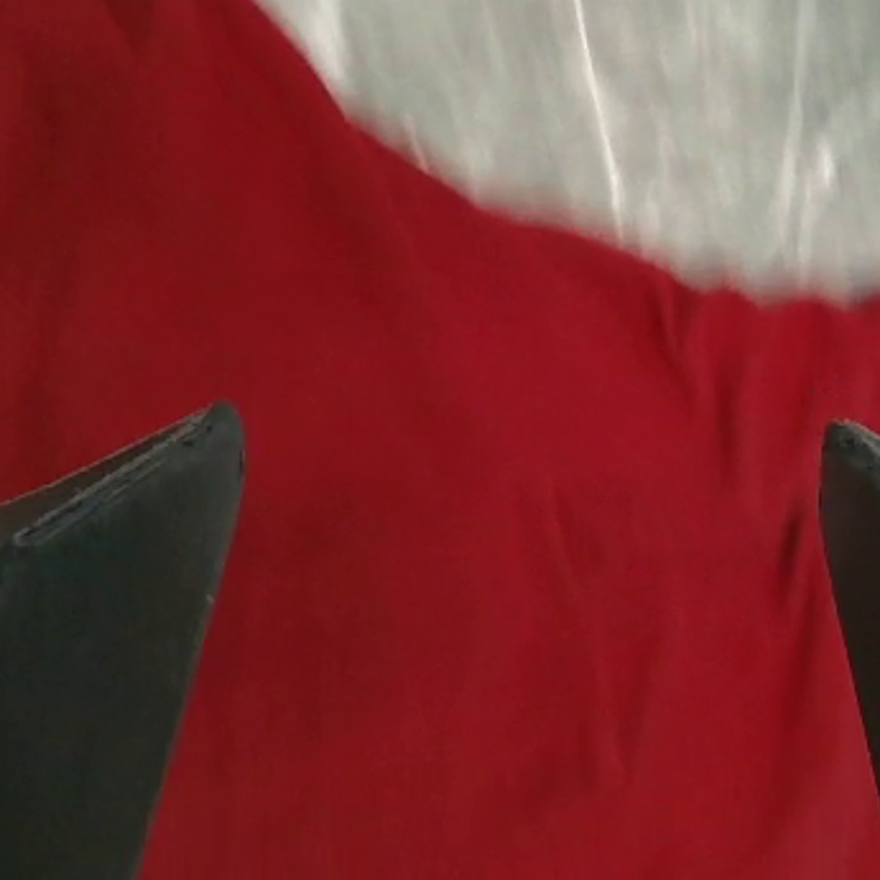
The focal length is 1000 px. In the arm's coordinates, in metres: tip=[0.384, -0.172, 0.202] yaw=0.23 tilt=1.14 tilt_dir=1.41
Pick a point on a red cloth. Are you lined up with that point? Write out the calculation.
Red cloth: at (524, 677)
Where the gripper would land, going straight down: (153, 431)
Gap right in the image ≈ 0.135 m
Gap up in the image ≈ -0.088 m
Image right, in the arm's axes = (cos(yaw), sin(yaw)) = (cos(0.23), sin(0.23)) = (0.974, 0.228)
Image up, in the arm's axes = (-sin(yaw), cos(yaw)) = (-0.228, 0.974)
Move = gap right × image right + gap up × image up = 0.135 × (0.974, 0.228) + (-0.088) × (-0.228, 0.974) = (0.152, -0.055) m
Goal = tip + move = (0.384, -0.172) + (0.152, -0.055) = (0.536, -0.227) m
Length of the move = √(0.152² + (-0.055)²) = 0.162 m
Lined up (within 0.02 m)? 0.162 ≥ 0.02, so no
